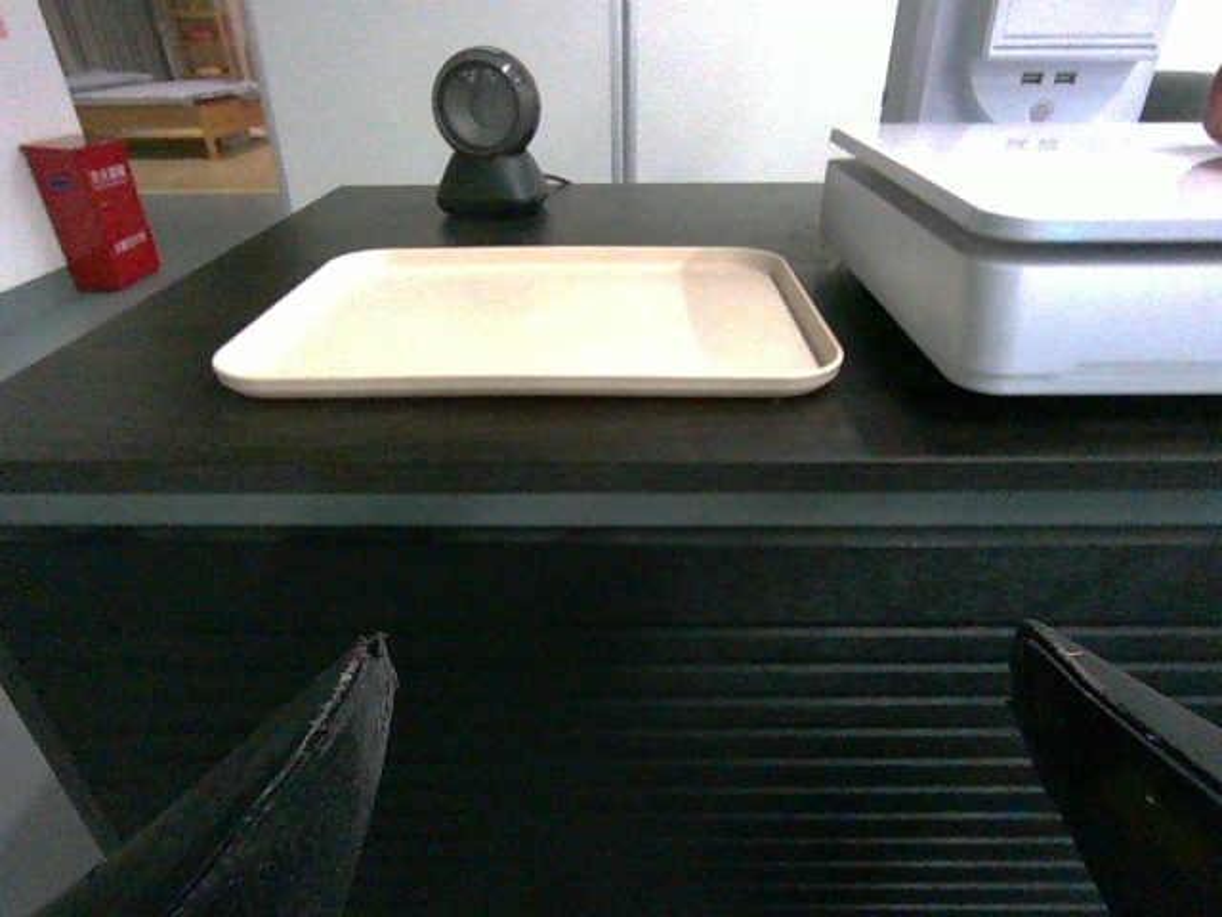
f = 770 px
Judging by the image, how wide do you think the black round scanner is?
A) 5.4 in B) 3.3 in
B) 3.3 in

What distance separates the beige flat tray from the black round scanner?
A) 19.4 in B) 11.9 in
B) 11.9 in

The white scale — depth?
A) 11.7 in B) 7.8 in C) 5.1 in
A) 11.7 in

